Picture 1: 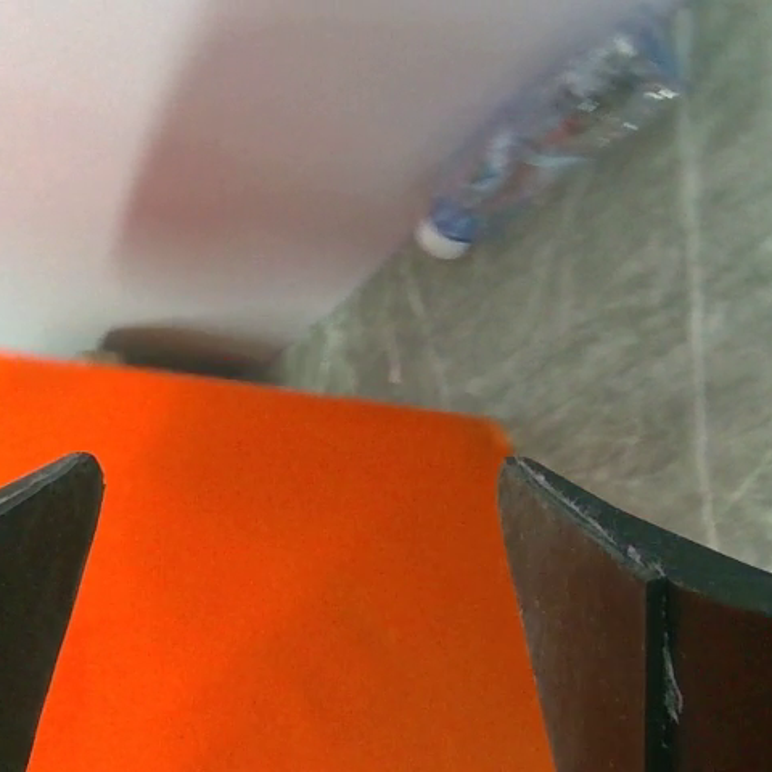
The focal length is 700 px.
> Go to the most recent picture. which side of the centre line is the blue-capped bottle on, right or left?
right
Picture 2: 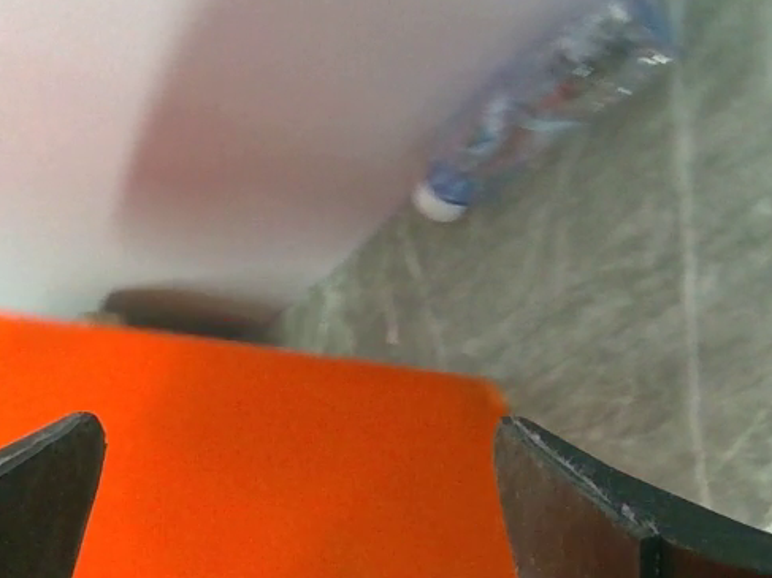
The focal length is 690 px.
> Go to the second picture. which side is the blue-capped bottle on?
right
